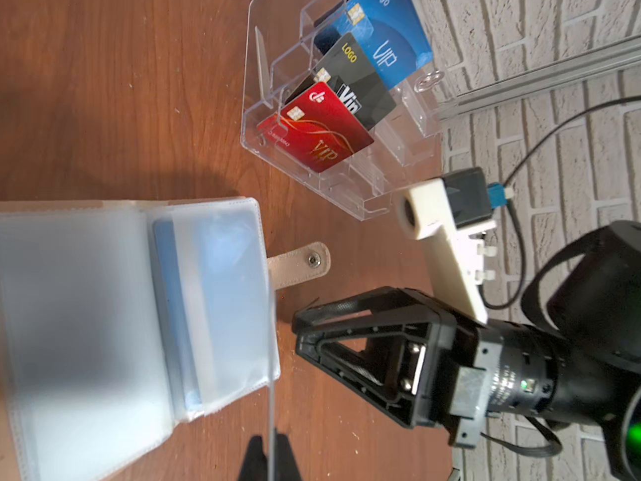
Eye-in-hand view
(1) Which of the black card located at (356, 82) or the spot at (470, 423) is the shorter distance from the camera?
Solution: The spot at (470, 423) sits closer.
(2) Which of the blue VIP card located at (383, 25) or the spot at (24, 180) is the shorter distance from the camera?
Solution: The spot at (24, 180) sits closer.
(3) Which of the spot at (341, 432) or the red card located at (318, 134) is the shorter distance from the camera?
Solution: The red card located at (318, 134) sits closer.
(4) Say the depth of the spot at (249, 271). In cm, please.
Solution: The depth is 17.9 centimeters.
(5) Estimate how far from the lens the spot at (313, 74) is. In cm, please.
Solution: Its depth is about 21.9 centimeters.
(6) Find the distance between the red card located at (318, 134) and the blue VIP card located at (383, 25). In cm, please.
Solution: roughly 7.6 centimeters
